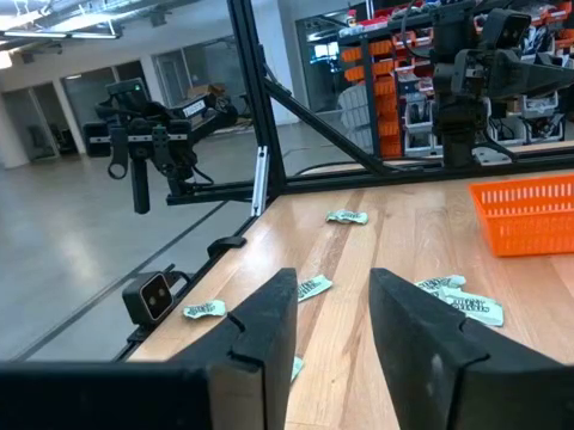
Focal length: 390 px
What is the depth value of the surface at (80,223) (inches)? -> Around 146.8 inches.
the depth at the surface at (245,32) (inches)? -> 28.0 inches from the camera.
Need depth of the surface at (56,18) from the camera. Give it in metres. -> About 4.532 metres.
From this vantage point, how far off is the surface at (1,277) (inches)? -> Around 110.8 inches.
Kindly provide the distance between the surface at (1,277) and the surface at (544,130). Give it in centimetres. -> roughly 361.4 centimetres
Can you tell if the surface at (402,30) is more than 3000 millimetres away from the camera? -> no
